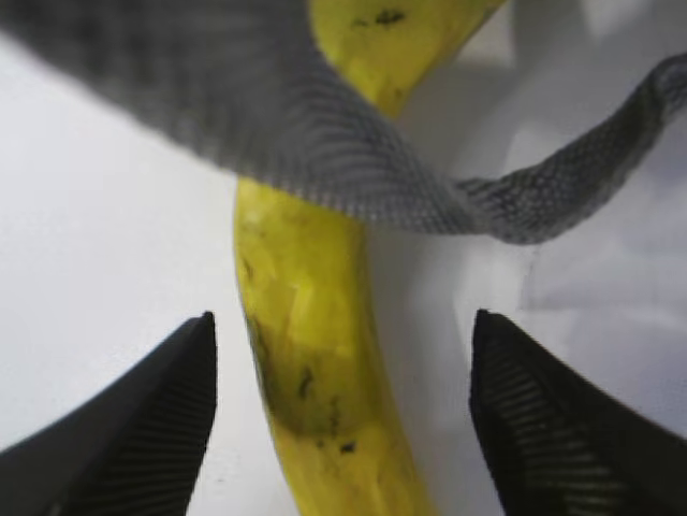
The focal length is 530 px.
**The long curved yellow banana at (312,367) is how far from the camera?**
0.120 metres

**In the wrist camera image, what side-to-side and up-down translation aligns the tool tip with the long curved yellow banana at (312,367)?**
Left: 0.006 metres; down: 0.003 metres

